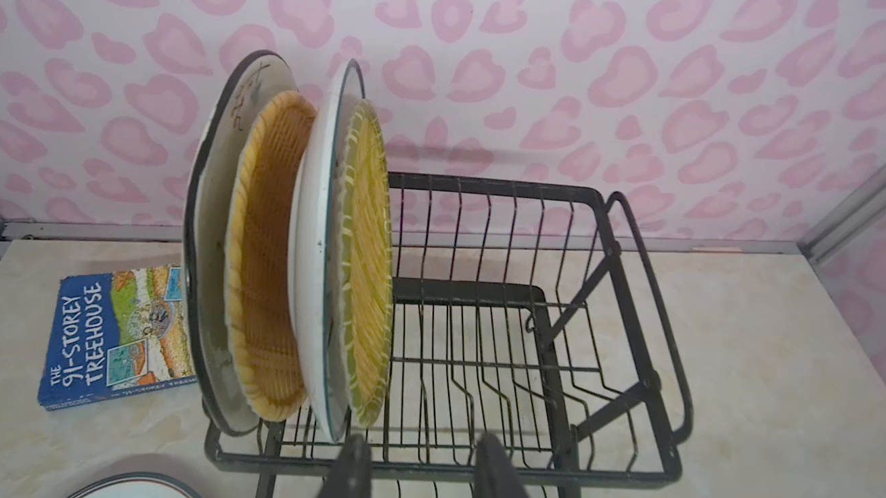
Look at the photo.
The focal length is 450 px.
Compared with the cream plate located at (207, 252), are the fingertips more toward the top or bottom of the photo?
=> The fingertips are closer to the bottom edge than the cream plate located at (207, 252).
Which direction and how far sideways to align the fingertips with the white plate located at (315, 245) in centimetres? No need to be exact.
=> Roughly 4 centimetres to the left for the white plate located at (315, 245).
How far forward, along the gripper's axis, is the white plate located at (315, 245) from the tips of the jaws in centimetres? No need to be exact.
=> Approx. 9 centimetres.
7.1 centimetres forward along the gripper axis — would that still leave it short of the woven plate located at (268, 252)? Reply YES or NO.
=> YES
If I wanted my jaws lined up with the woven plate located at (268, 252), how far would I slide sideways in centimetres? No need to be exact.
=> Close to 7 centimetres to the left.
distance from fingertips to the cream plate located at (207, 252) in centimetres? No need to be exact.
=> Close to 13 centimetres.
